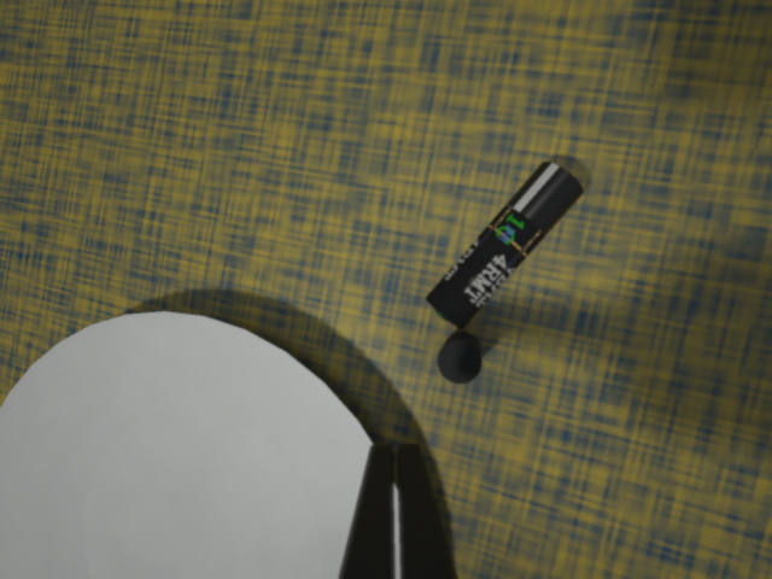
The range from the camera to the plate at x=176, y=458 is 7.4 inches.
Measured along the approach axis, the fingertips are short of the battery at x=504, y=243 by 2.5 inches.
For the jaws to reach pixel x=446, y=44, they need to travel 0.9 inches right, 3.8 inches up and 4.7 inches forward.
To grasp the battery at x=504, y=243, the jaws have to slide right.
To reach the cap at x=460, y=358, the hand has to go right.
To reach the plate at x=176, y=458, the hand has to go left.
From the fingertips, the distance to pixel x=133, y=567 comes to 7.1 inches.
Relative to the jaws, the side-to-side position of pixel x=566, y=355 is 2.6 inches right.
